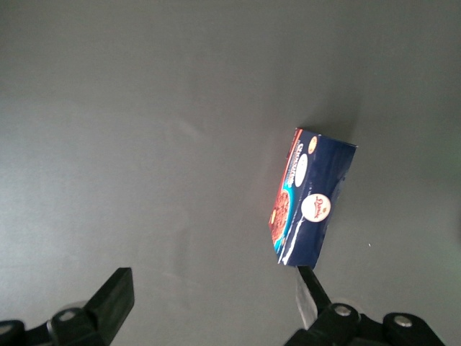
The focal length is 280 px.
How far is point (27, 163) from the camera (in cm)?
43.4
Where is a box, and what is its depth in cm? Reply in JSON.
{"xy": [319, 160], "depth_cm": 29.0}
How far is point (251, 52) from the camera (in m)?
0.39
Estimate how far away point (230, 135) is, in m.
0.41
